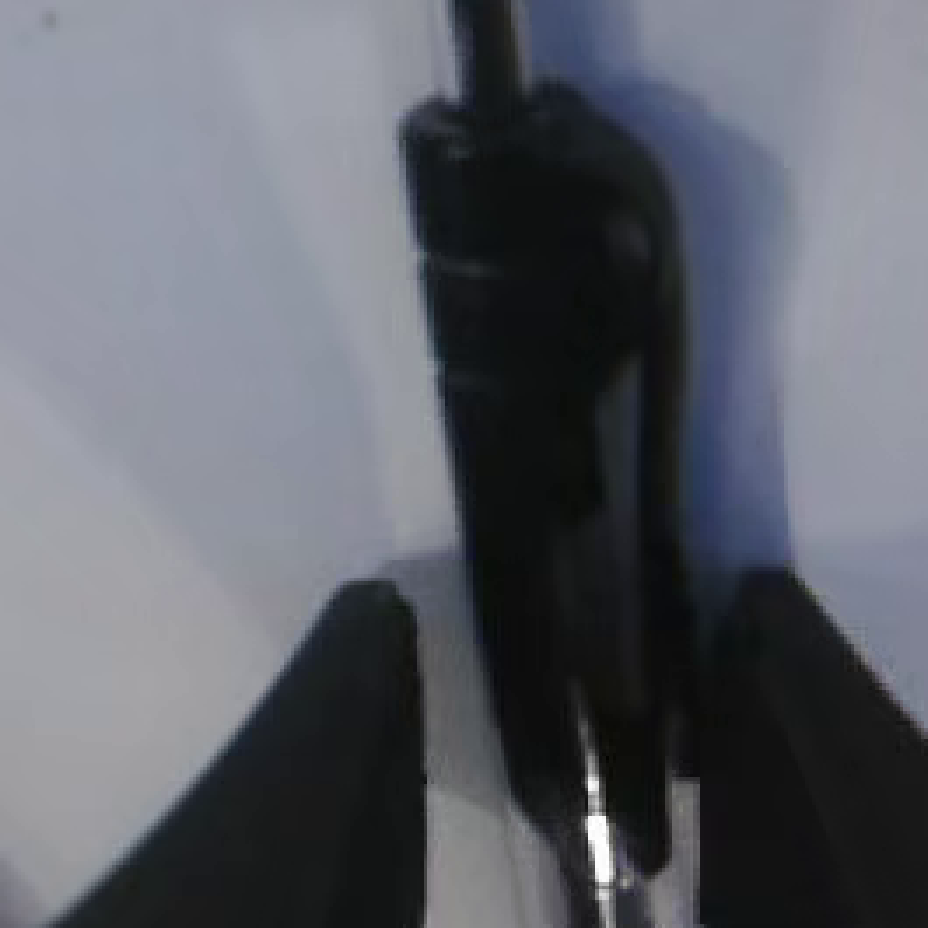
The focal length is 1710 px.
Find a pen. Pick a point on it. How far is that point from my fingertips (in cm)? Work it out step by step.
Where the fingertips would meet: at (550, 628), depth ≈ 12.1 cm
Pen: at (541, 204), depth ≈ 9.6 cm
Forward = object depth − fingertip depth = 9.6 − 12.1 = -2.5 cm
Right of the fingertips ≈ 0.0 cm
Down from the fingertips ≈ -2.9 cm
Straight-line distance = √(forward² + right² + down²) = √((-2.5)² + 0.0² + (-2.9)²) = 3.8 cm
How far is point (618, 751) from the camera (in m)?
0.110
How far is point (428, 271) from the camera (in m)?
0.101
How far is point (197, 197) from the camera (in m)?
0.109
